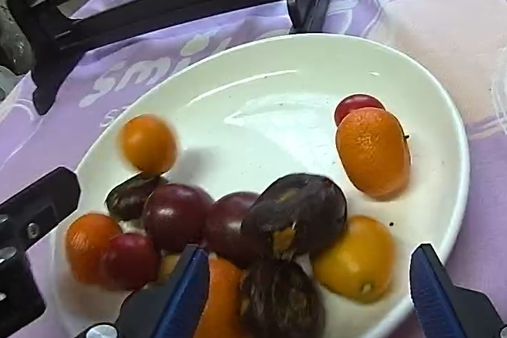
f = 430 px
- Which way would you flick the dark wrinkled passion fruit near <299, 215>, left or right from the camera's view, to widen its gap to the dark purple fruit near <176, 209>?
(a) left
(b) right
- (b) right
- Suppose the dark wrinkled passion fruit near <299, 215> is pushed on its right side, camera view. Does it slide toward the dark purple fruit near <176, 209>?
(a) no
(b) yes
- (b) yes
- In pixel coordinates where y counts downward from the top row, which of the orange fruit near <371, 144> or the dark wrinkled passion fruit near <299, 215> has the smaller y value?
(a) the dark wrinkled passion fruit
(b) the orange fruit
- (b) the orange fruit
